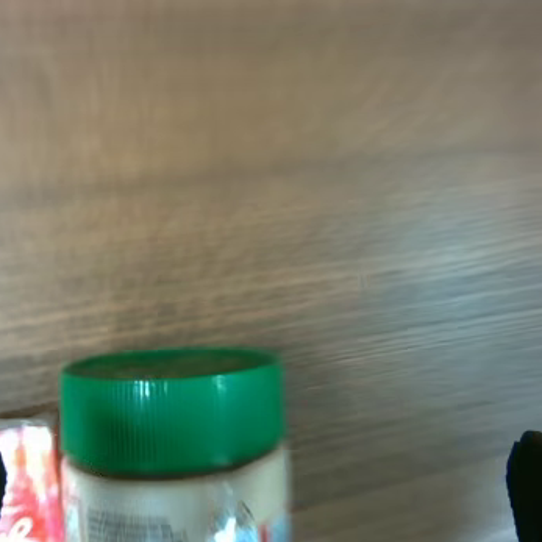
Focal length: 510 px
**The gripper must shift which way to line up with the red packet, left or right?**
left

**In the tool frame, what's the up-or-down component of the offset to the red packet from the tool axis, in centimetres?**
5.1 down

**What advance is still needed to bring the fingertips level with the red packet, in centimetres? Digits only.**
3.4

